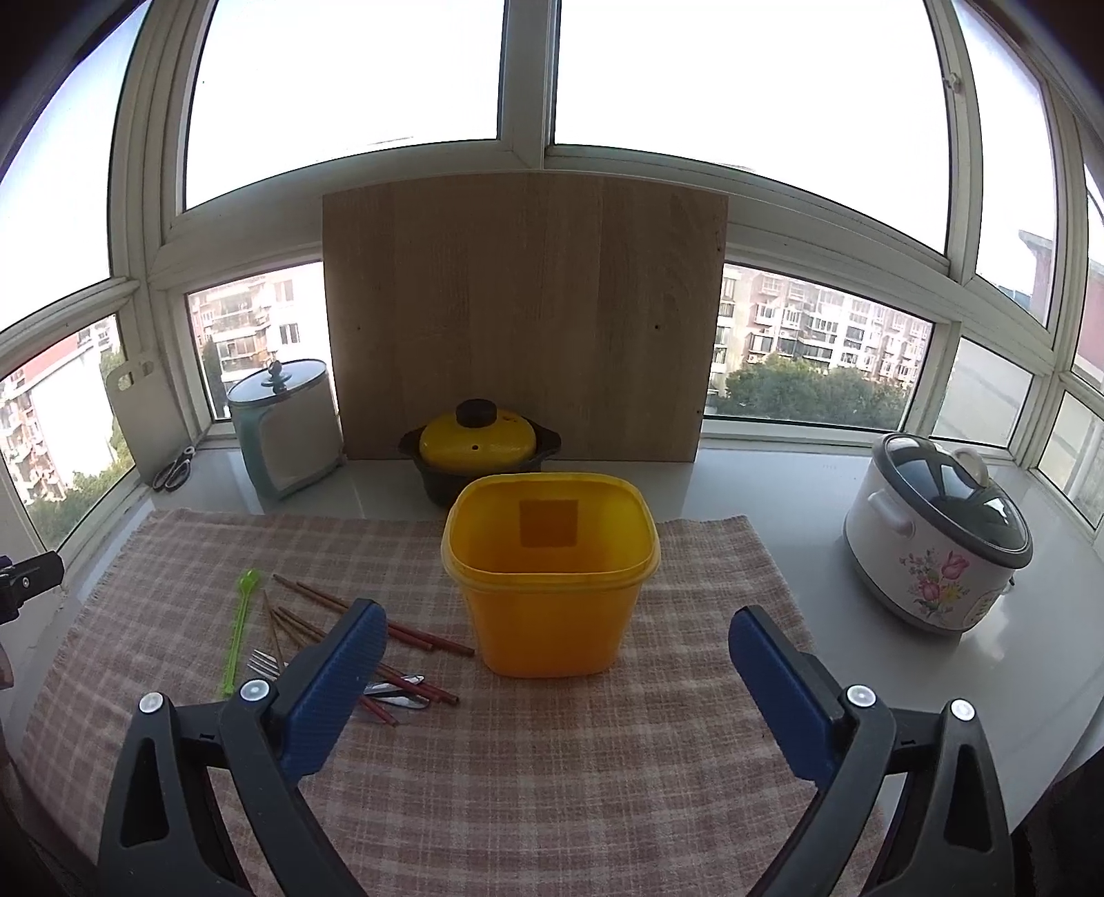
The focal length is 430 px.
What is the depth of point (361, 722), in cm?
28.3
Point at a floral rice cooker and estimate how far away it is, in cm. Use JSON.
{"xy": [914, 553], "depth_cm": 32.4}
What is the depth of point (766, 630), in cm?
9.1
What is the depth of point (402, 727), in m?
0.286
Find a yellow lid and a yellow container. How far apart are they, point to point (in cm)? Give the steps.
Yellow lid: pixel (481, 437), depth ≈ 48.4 cm
Yellow container: pixel (550, 559), depth ≈ 38.2 cm
Offset in the image plane ≈ 14.5 cm
Depth offset = 48.4 - 38.2 = 10.2 cm
Total distance = sqrt(offset in the image plane^2 + depth offset^2) = sqrt(14.5^2 + 10.2^2) = 17.7 cm
